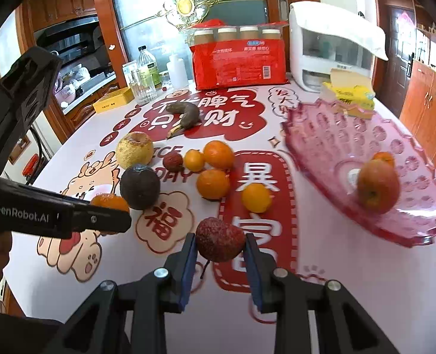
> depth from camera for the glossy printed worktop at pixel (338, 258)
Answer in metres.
0.152
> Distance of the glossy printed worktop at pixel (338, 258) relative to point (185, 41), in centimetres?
79.6
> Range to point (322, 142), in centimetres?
25.1
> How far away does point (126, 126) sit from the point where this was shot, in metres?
0.440
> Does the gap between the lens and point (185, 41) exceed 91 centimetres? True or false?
false
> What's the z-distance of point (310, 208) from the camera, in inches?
8.0
